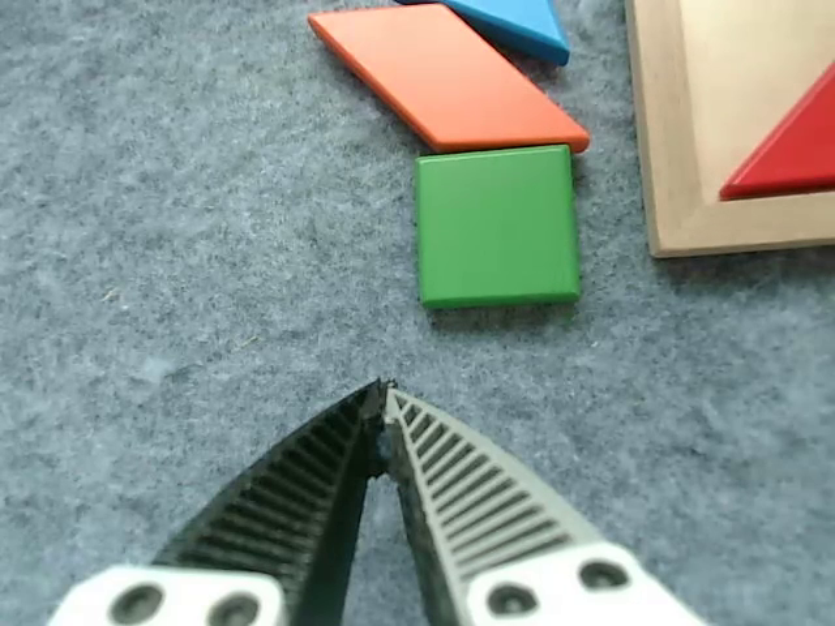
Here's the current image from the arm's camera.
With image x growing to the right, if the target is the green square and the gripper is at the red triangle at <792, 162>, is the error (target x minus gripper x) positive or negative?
negative
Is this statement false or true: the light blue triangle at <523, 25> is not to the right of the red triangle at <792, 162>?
true
